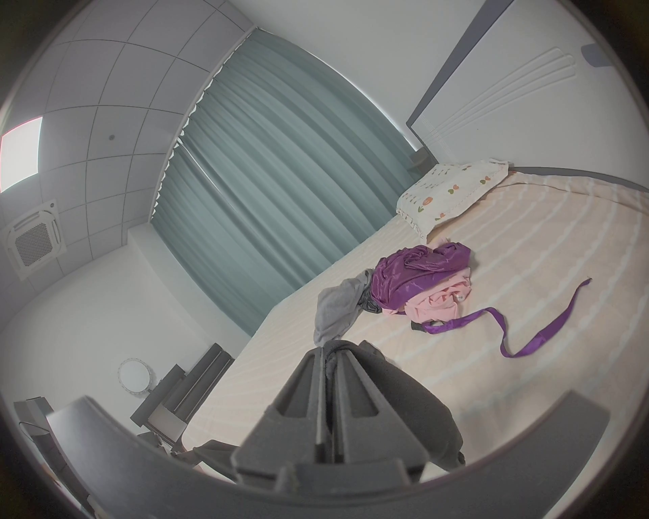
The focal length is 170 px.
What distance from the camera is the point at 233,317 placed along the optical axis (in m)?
2.582

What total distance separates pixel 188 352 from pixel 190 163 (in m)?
2.640

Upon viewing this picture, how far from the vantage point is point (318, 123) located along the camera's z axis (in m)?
1.292

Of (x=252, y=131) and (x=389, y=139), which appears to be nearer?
(x=389, y=139)

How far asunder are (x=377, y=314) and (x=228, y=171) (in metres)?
1.980

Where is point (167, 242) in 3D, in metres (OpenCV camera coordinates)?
(-2.617, -0.297, 2.306)

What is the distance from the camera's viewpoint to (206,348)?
2.259 metres

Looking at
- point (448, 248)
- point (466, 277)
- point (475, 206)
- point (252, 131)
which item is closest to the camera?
point (466, 277)

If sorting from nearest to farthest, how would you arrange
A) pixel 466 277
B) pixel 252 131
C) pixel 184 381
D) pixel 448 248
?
1. pixel 466 277
2. pixel 448 248
3. pixel 252 131
4. pixel 184 381

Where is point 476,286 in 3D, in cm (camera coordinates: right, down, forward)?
(31.7, 5.4, 29.2)

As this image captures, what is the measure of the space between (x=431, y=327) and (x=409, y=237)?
0.518 meters

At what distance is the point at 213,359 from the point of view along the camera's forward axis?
2.049m

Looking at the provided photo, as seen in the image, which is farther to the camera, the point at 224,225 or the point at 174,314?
the point at 174,314

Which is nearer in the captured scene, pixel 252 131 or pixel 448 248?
pixel 448 248

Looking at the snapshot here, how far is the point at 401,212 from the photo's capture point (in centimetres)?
103.8

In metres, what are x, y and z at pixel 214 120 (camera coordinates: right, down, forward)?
(-1.209, -1.537, 1.409)

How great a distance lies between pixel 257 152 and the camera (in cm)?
148.6

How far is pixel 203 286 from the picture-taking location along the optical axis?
2.465 meters

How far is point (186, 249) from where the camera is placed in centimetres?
223.6

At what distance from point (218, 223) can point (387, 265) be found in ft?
6.867

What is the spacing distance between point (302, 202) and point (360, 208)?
1.779 feet

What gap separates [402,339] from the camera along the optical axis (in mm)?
351

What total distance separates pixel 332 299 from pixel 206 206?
2.103m
